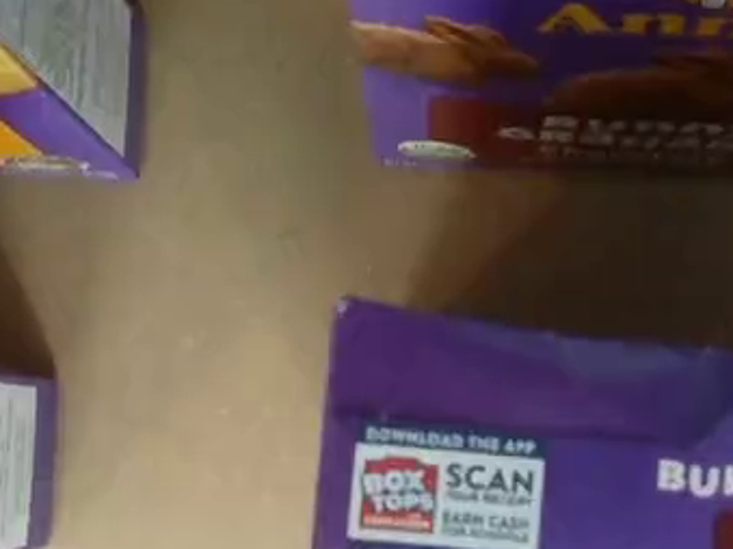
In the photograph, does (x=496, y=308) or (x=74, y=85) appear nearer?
(x=74, y=85)

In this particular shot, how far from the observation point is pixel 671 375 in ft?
0.553

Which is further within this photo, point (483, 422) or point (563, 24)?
point (563, 24)

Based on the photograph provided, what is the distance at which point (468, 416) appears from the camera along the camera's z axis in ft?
0.553

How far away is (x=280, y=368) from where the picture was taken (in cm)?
37.3

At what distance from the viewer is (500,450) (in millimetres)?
167

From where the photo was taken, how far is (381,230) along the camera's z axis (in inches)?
14.82

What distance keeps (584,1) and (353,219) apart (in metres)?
0.158

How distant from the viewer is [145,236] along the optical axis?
378 mm

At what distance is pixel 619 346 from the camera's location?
0.171m

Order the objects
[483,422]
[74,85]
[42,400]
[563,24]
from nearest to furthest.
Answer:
1. [483,422]
2. [563,24]
3. [74,85]
4. [42,400]

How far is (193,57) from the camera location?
38.3cm

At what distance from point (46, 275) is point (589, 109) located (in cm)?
16.7

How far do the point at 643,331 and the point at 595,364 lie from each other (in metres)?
0.208

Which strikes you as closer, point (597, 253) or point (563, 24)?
point (563, 24)

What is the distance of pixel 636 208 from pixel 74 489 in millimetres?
178

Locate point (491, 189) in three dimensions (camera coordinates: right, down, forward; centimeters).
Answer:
(3.6, -2.5, 37.6)

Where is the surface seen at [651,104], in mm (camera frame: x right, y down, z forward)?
(64, -38, 289)

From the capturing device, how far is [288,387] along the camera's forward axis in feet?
1.222

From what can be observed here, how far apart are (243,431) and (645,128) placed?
14.3cm

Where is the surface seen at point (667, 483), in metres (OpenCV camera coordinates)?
(0.039, 0.027, 0.165)

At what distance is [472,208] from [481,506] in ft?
0.706

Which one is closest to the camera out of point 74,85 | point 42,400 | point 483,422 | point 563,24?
point 483,422
